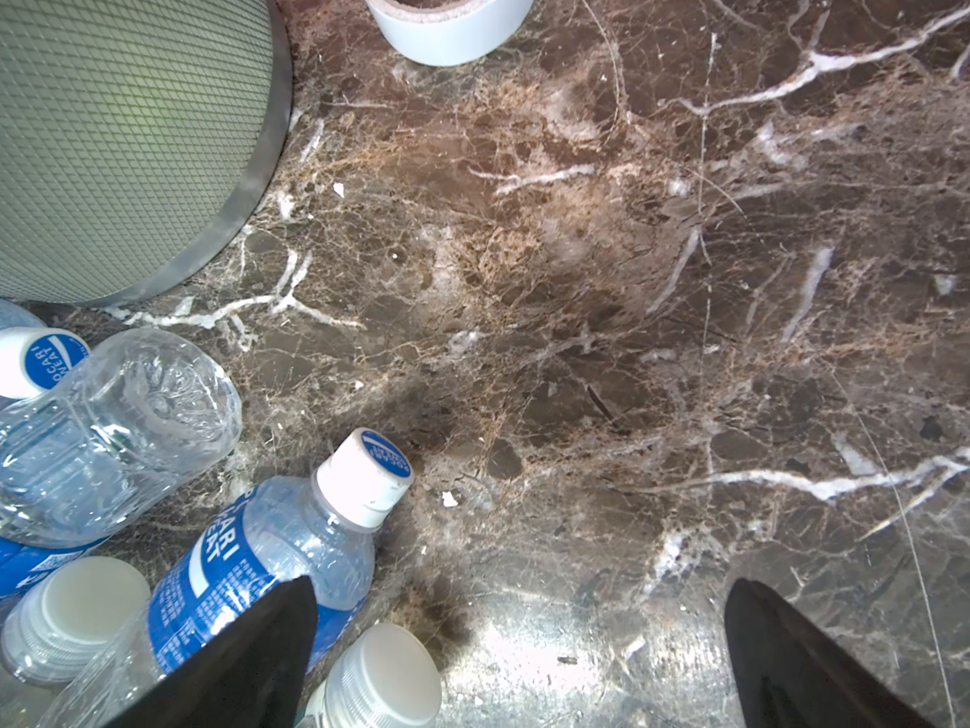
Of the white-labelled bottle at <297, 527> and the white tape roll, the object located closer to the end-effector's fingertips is the white-labelled bottle.
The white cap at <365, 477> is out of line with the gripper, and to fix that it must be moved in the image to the right.
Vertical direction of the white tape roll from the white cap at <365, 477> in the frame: up
